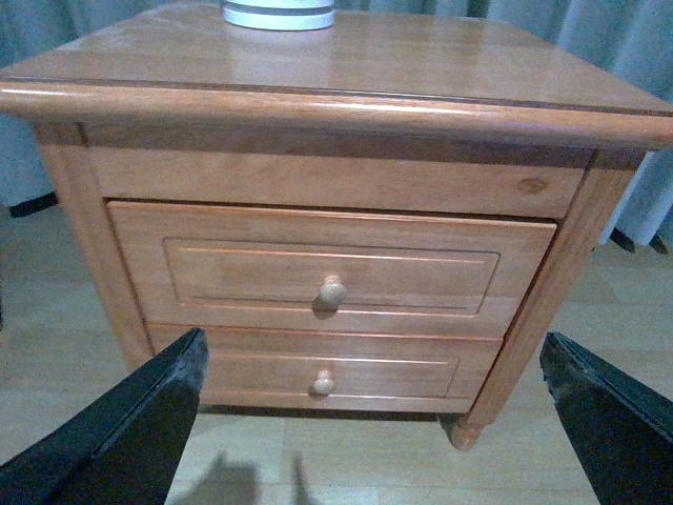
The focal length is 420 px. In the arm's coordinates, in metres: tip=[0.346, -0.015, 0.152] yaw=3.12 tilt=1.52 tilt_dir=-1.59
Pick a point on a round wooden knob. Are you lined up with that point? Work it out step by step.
Round wooden knob: at (333, 291)
Going straight down, the gripper lands: below the picture
Error right in the picture: about -0.002 m
Error up in the picture: about 0.226 m
Picture right, in the arm's axes = (cos(yaw), sin(yaw)) = (cos(3.12), sin(3.12)) = (-1.000, 0.022)
Picture up, in the arm's axes = (-sin(yaw), cos(yaw)) = (-0.022, -1.000)
Move = error right * picture right + error up * picture up = -0.002 * (-1.000, 0.022) + 0.226 * (-0.022, -1.000) = (-0.003, -0.226) m
New position = tip + move = (0.346, -0.015) + (-0.003, -0.226) = (0.343, -0.241) m
Length of the move = sqrt((-0.003)^2 + (-0.226)^2) = 0.226 m
Lined up (within 0.02 m)? 0.226 >= 0.02, so no
